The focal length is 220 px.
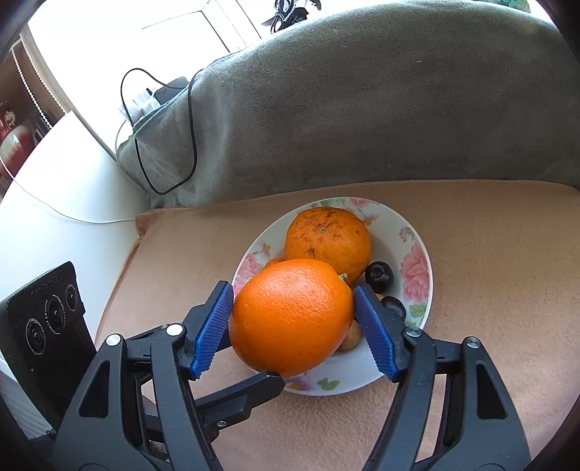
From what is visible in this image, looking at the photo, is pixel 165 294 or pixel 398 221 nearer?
pixel 398 221

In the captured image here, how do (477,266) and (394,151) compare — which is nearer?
(477,266)

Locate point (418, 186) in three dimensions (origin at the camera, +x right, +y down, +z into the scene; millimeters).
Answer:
(132, -45, 203)

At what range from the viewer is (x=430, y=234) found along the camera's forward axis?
0.176 metres

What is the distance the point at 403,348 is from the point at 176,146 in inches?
12.70

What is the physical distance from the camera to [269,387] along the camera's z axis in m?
0.088

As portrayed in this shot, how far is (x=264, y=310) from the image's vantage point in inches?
3.90

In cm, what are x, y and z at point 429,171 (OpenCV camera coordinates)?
(14.1, -5.9, 19.0)

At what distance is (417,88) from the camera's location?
0.408 feet

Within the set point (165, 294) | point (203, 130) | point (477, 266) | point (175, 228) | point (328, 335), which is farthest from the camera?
point (175, 228)

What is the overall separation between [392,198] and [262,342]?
7.37 inches

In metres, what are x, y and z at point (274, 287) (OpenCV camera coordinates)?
(-0.008, 0.028, 0.105)

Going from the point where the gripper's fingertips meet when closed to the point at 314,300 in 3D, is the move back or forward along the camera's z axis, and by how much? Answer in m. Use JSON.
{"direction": "back", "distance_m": 0.029}

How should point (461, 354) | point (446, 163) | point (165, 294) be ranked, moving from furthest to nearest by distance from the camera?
point (165, 294) → point (446, 163) → point (461, 354)

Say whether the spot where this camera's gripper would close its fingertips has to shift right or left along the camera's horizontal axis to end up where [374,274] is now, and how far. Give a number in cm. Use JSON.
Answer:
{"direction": "right", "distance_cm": 6.2}

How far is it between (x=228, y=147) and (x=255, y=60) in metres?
0.102

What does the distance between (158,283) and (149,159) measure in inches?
8.38

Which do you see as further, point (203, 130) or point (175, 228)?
point (175, 228)

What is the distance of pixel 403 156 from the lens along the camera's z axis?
0.615ft

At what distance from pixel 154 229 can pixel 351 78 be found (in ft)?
1.644

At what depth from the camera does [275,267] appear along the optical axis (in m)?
0.118

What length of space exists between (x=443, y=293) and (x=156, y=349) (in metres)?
0.190

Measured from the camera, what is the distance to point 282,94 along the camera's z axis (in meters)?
0.163

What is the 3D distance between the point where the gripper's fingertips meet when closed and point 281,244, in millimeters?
106

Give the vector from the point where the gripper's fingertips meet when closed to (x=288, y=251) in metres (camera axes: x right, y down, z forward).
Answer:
(-0.003, -0.019, 0.046)

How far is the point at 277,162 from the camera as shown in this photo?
9.17 inches

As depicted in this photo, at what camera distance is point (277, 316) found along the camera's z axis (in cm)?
9.6
